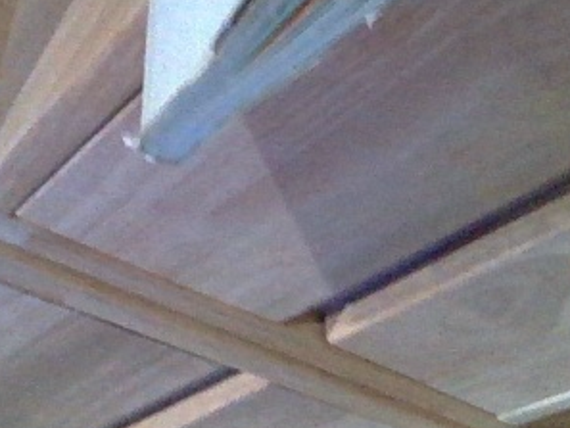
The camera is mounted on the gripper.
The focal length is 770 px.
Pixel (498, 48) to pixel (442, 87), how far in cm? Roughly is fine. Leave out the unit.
2

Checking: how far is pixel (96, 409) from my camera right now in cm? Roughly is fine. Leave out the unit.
42

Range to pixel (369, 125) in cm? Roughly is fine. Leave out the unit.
23

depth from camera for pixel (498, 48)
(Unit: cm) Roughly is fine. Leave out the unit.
21

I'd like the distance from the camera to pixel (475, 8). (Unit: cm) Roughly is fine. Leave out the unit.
20

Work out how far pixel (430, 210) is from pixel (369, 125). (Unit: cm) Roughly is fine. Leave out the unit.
5

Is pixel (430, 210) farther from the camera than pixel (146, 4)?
yes

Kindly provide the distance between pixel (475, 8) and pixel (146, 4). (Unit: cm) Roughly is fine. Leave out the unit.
8

